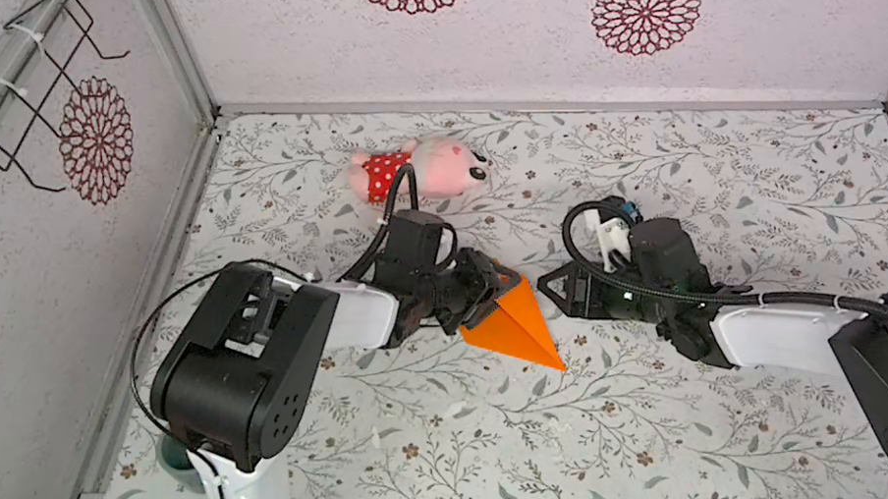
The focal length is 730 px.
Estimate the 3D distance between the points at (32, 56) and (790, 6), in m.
1.02
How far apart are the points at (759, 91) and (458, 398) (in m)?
0.74
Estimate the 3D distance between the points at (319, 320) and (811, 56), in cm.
97.8
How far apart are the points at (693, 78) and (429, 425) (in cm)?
72.3
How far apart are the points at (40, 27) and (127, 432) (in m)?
0.49
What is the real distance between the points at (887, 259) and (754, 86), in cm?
37.1
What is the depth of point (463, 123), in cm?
122.1
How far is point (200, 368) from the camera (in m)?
0.52
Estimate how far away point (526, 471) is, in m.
0.86
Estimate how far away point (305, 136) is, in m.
1.20
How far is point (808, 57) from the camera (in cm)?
122.0
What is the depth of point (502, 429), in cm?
89.2
